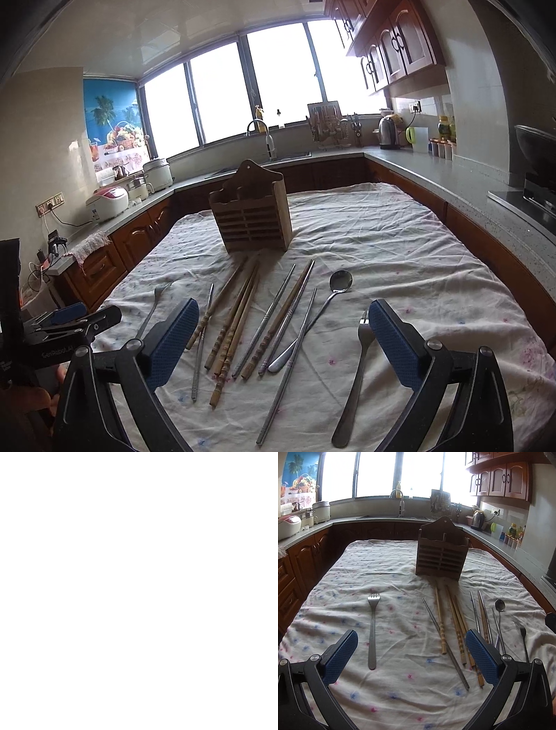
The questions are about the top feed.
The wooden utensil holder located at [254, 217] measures 16 cm across.
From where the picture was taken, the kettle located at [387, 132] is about 119 cm away.
